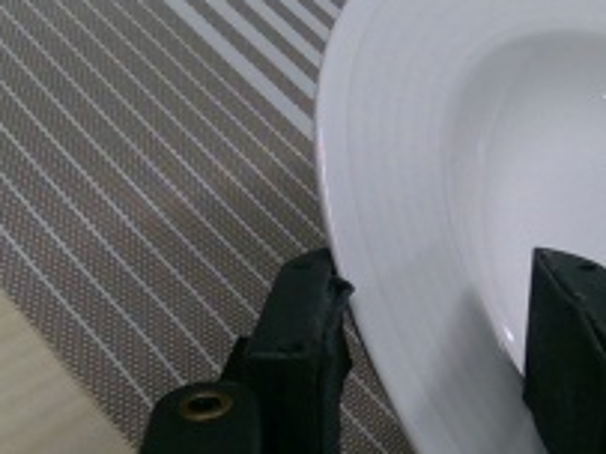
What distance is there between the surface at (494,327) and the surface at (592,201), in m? 0.081
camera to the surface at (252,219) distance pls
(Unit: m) 0.278
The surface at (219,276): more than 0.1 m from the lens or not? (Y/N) Y
